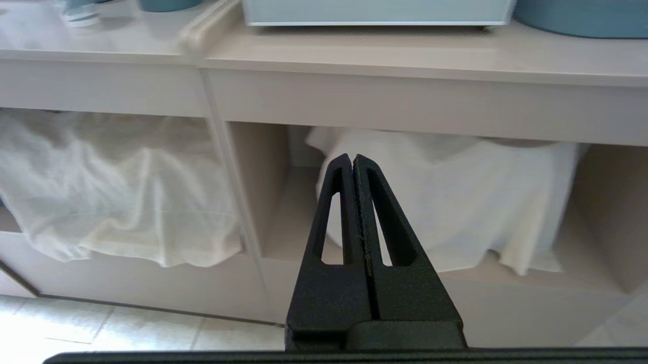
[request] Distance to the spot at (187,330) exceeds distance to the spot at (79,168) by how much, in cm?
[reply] 26.6 centimeters
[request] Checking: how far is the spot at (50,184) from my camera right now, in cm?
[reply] 83.8 centimeters
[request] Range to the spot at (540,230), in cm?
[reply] 68.7 centimeters
